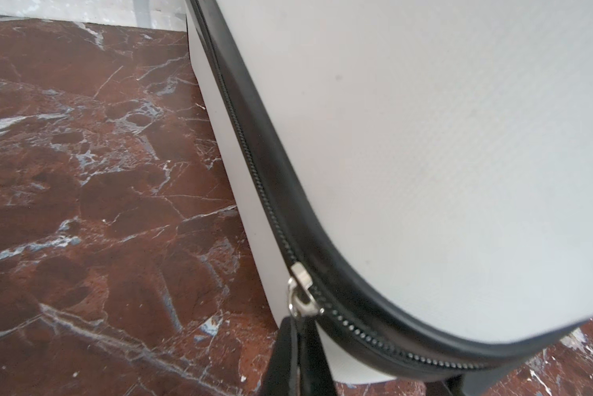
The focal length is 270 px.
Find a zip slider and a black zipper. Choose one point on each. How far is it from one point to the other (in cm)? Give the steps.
Zip slider: pixel (299, 282), depth ≈ 8.3 cm
Black zipper: pixel (334, 310), depth ≈ 7.7 cm
Offset in the image plane ≈ 1.1 cm
Depth offset = 8.3 - 7.7 = 0.6 cm
Distance = √(offset in the image plane² + depth offset²) = √(1.1² + 0.6²) = 1.3 cm
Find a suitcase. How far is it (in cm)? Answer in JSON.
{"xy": [442, 95], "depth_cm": 5.1}
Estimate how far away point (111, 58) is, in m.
0.29
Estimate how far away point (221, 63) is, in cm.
10.8
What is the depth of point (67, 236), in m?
0.17
